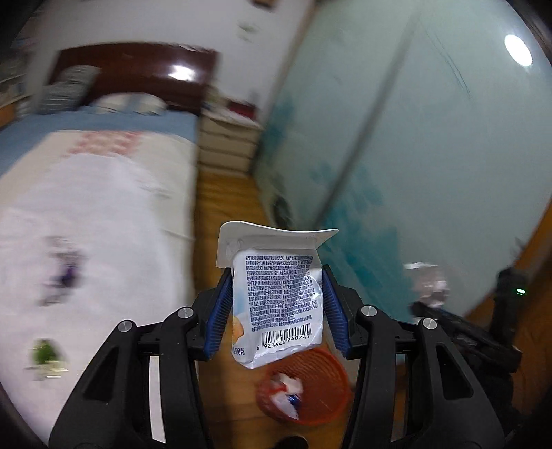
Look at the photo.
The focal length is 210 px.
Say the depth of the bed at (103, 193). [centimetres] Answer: 42.8 centimetres.
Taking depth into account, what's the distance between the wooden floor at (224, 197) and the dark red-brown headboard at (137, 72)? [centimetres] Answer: 137.1 centimetres.
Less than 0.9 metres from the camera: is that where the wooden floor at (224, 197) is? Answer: No.
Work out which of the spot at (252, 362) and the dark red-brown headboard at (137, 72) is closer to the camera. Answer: The spot at (252, 362).
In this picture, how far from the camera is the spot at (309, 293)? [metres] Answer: 0.098 metres.
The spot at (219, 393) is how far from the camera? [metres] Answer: 0.540 metres.
